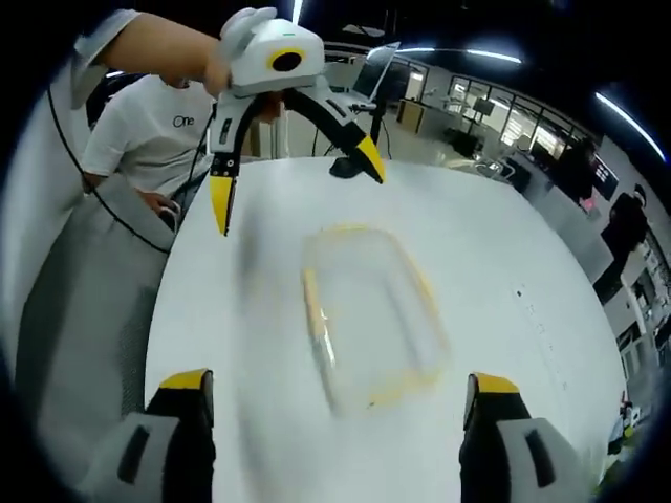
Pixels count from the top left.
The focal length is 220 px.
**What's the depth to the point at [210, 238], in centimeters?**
31.3 cm.

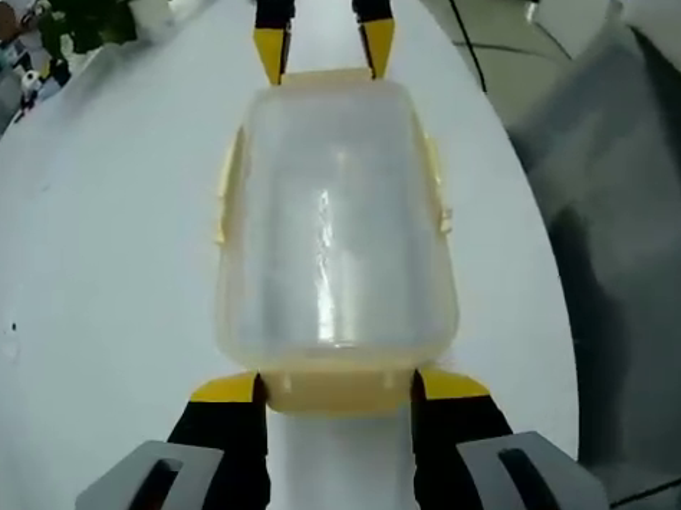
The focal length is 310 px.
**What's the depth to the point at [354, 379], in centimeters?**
11.4 cm.

